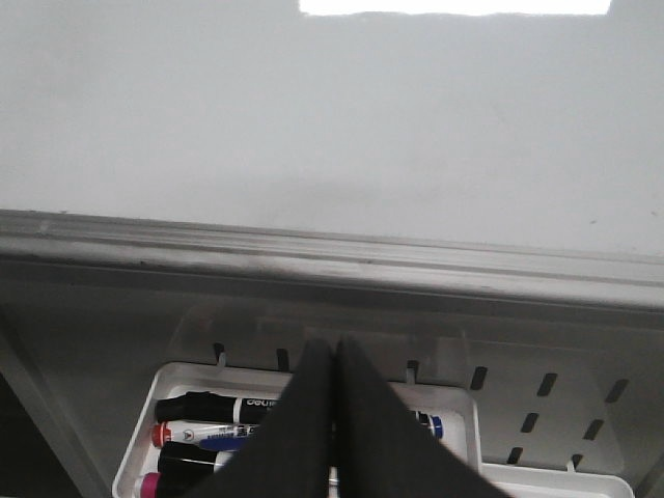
<question>dist the point at (243,241) to the point at (612,29)?
[a] 3.1 inches
[b] 6.5 inches
[c] 0.7 inches
[d] 1.5 inches</question>
<answer>b</answer>
<question>Using depth, how far is the point at (534,178) from the point at (112,350)?
[a] 15.6 inches
[b] 4.9 inches
[c] 7.2 inches
[d] 10.6 inches</question>
<answer>d</answer>
<question>Estimate the camera's range to the point at (261,447).
[a] 2.9 inches
[b] 4.9 inches</question>
<answer>a</answer>
<question>Say the depth of the point at (617,20).
[a] 4.2 inches
[b] 7.7 inches</question>
<answer>b</answer>
